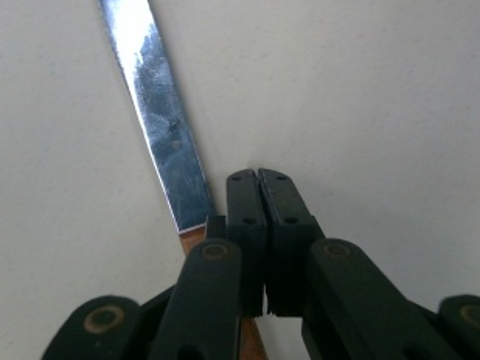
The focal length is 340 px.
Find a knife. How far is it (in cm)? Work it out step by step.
Position in the image: (157, 110)
Edge pixels: (140, 121), (183, 106)
Span in the image = √((183 − 140)² + (121 − 106)²) = 46 px
Actual span ≈ 1.6 cm
Depth = focal length × actual span / span in the image = 340 × 1.6 / 46 = 11.8 cm
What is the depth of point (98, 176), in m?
0.121
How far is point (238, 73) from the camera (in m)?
0.119
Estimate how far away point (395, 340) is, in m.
0.043
